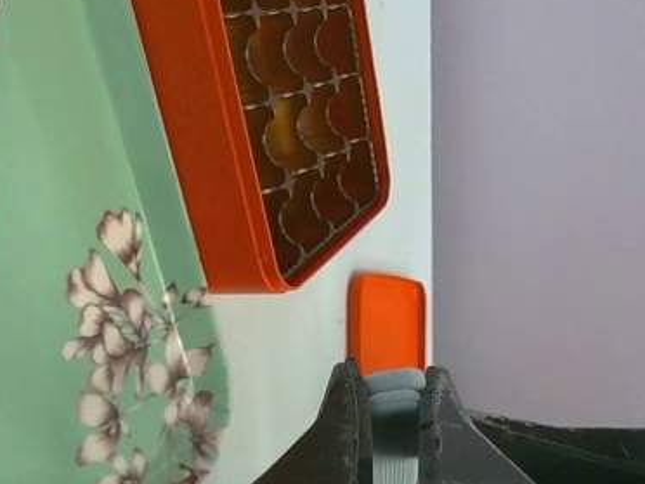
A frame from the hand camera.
Please report the left/right offset of the orange box at 248,2 from the gripper. [inches]
Left 2.9 inches
Along the gripper's axis, how far is the flowery green tray at 37,353 ahead of the jaws? [inches]
2.7 inches
Moving forward 4 inches along where it's aimed, does the hand stay short of the orange box at 248,2?
Yes
If I wanted my jaws lined up with the flowery green tray at 37,353, how far would I slide sideways? [inches]
Left 5.5 inches
